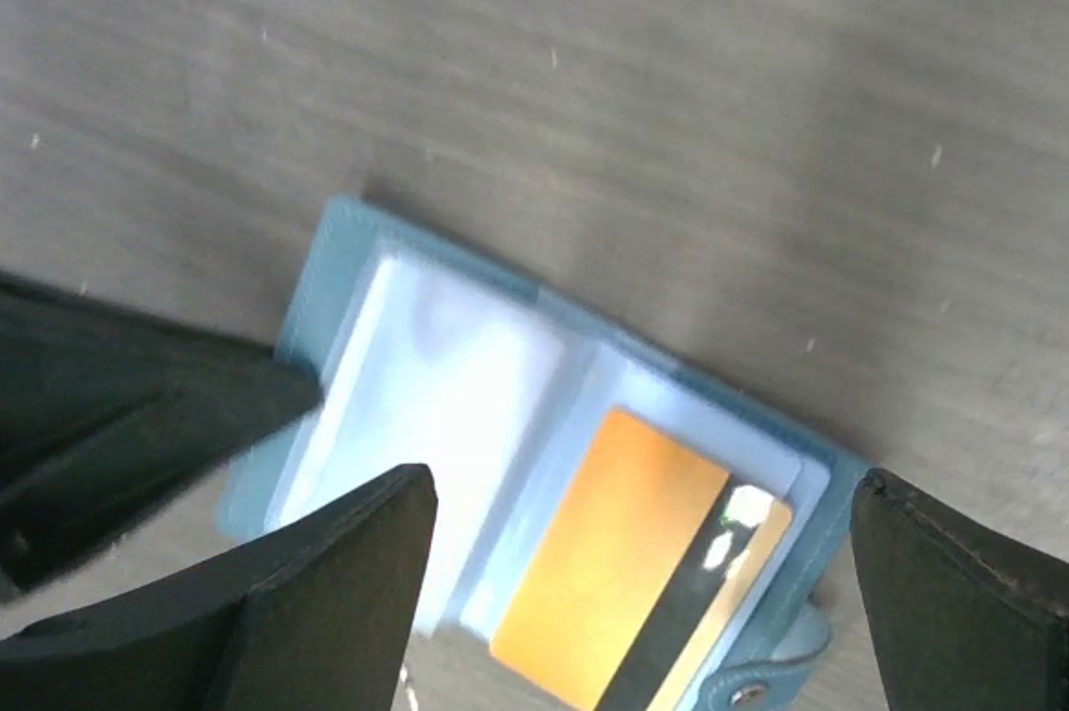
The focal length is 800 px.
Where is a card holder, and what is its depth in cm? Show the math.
Position in the image: (648, 499)
Edges: (321, 378), (828, 638)
Apparent size = √((828 - 321)² + (638 - 378)²) = 570 px
Actual size ≈ 15.5 cm
Distance = focal length · actual size / apparent size = 800 · 15.5 / 570 = 21.8 cm
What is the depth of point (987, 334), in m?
0.190
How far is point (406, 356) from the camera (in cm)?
20.9
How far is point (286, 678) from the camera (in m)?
0.092
